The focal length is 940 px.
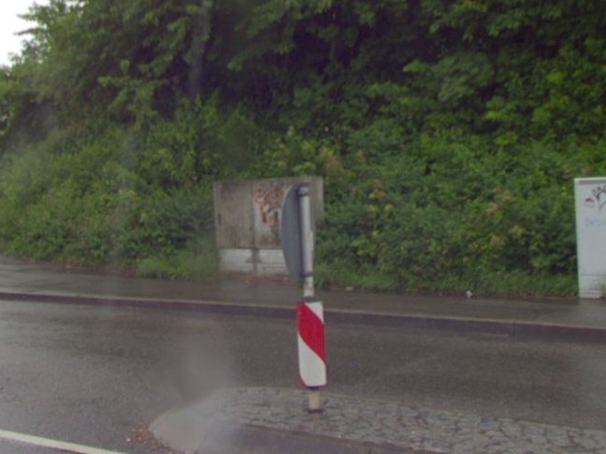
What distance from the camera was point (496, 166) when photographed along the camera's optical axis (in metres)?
14.7

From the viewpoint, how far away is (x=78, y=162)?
19.4 meters

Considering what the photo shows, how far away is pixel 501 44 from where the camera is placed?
16.5 m

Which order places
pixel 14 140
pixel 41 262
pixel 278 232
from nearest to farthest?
pixel 278 232, pixel 41 262, pixel 14 140

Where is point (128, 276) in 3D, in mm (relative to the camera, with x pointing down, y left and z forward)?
(834, 2998, 15911)

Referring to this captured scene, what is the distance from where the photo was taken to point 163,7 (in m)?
17.1

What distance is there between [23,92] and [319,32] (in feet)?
46.2

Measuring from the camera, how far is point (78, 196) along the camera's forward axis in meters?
19.3

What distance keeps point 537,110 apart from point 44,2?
14887 mm

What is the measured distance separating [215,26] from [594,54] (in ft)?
21.5

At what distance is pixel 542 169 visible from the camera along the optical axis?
47.6 ft

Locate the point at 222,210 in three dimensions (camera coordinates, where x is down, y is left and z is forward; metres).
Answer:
(-0.28, 1.37, 15.73)

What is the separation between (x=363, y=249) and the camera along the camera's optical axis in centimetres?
1426

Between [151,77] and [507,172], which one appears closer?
[507,172]

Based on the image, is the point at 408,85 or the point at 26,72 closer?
the point at 408,85

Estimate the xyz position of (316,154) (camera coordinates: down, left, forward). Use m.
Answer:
(-1.22, -0.20, 16.38)

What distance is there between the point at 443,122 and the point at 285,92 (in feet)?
10.8

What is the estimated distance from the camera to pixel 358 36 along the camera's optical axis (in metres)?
16.9

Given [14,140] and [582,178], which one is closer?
[582,178]

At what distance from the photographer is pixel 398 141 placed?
15.8 metres

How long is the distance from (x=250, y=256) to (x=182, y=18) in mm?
5133

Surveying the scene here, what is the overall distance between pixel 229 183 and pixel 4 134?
1906cm

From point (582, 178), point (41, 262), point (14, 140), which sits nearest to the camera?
point (582, 178)
